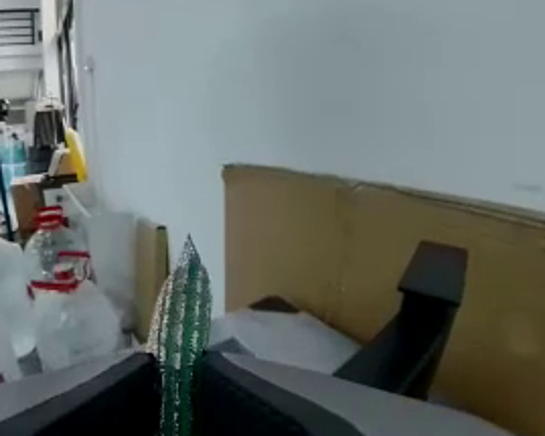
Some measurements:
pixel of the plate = can't see any plate
pixel of the scrubber = (x=183, y=390)
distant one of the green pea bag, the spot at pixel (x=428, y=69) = no green pea bag in this image
